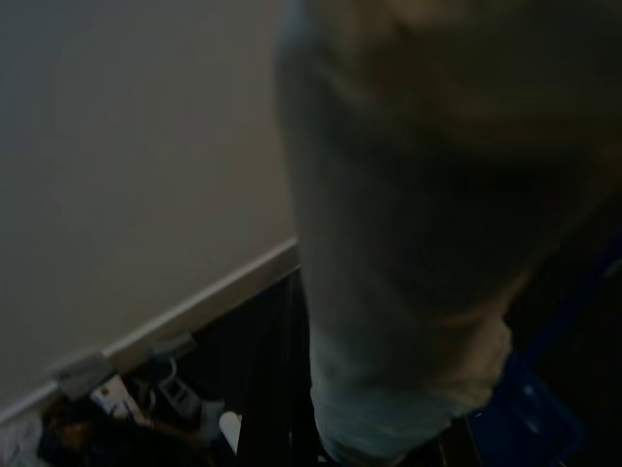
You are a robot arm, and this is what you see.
Ranking the spot at (450, 194) and the spot at (194, 327) by distance from the camera, which comes out farther? spot at (194, 327)
Looking at this photo, is the spot at (11, 412) farther from the camera than the spot at (280, 355)? Yes.
does the camera sit more than 500 millimetres from the spot at (215, 324) Yes.
